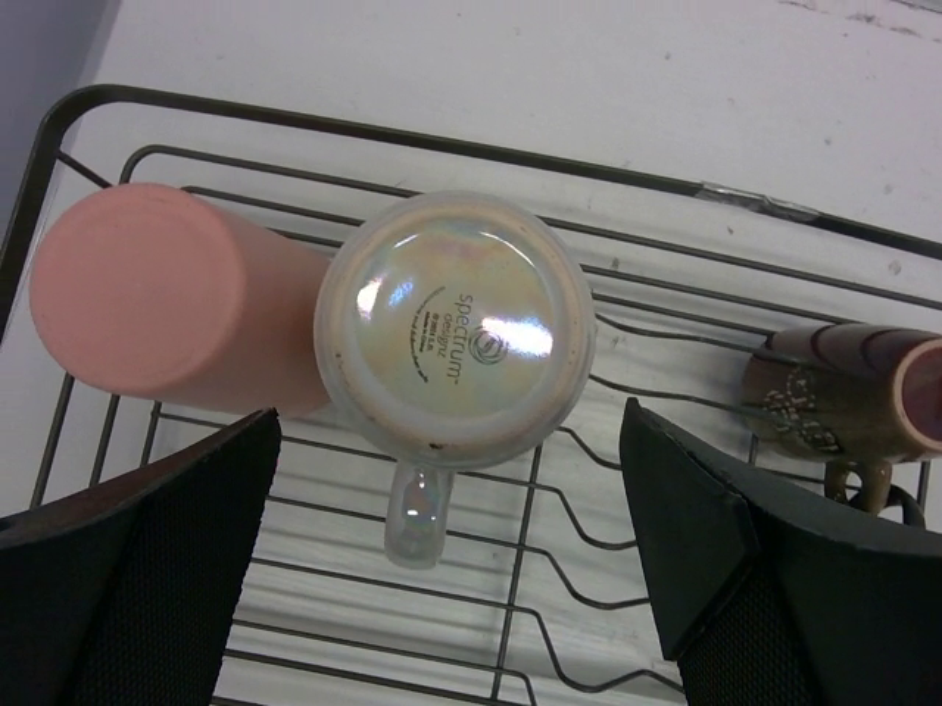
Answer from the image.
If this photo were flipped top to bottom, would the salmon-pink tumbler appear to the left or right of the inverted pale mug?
left

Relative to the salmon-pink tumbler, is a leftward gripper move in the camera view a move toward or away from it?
toward

